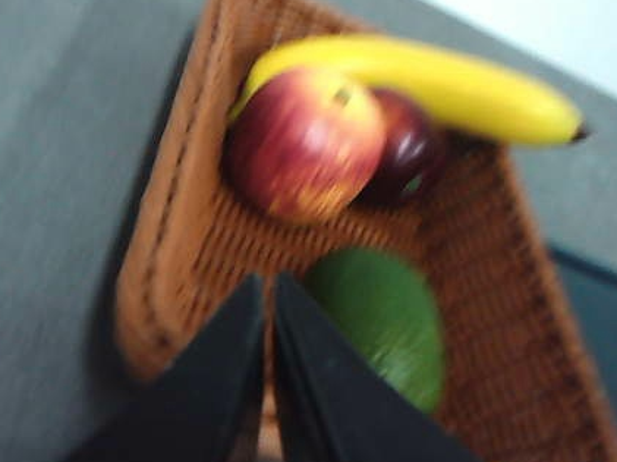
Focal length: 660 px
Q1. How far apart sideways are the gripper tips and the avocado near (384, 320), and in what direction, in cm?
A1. right 4.1

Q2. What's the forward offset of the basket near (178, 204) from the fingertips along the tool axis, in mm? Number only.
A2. 101

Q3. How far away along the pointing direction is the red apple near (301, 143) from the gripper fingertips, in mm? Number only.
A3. 169

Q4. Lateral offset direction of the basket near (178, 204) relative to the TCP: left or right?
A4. left

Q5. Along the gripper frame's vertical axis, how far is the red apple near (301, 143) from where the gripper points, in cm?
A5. down 3.6

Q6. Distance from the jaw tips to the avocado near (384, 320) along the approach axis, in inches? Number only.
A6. 3.8

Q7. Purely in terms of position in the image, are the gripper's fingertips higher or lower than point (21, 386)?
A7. Higher

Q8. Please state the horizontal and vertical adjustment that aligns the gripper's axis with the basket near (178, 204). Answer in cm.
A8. left 3.2, down 3.3

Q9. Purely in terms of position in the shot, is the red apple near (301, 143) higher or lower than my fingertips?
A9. Higher

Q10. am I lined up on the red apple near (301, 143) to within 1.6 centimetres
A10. No

